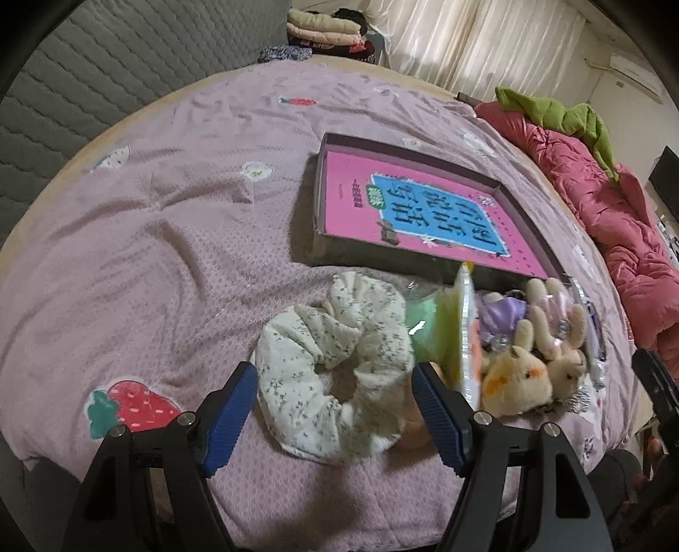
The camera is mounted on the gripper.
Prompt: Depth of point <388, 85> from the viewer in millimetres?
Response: 649 millimetres

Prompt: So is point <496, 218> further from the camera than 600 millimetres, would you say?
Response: no

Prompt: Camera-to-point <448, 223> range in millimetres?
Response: 267 millimetres

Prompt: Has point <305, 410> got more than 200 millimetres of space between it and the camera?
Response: no

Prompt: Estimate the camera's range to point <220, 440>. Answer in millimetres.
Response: 69 millimetres

